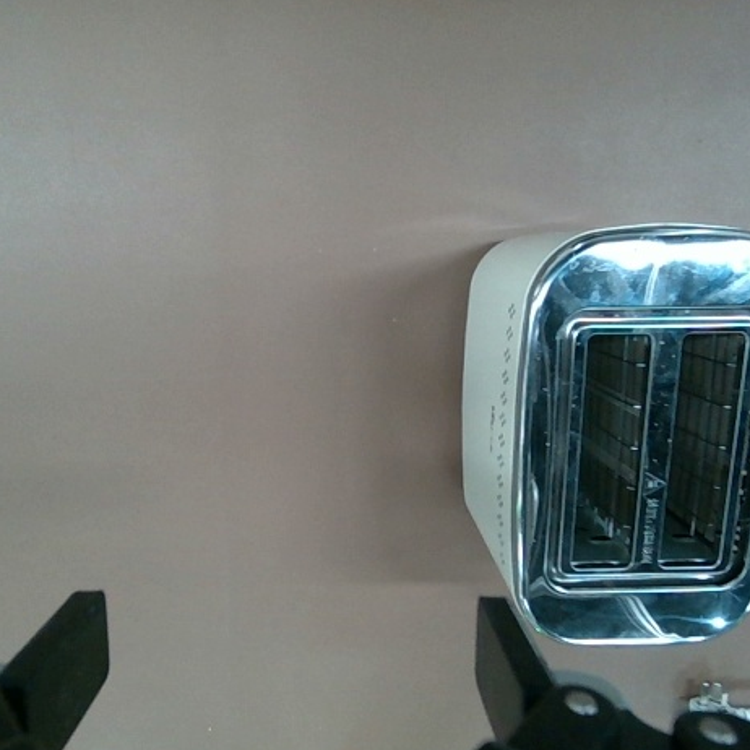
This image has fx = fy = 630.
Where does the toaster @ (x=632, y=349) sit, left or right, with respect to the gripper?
right
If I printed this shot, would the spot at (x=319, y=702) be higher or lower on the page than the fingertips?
lower
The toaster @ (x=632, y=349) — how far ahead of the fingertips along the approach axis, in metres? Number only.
0.197
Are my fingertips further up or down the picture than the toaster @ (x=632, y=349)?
down
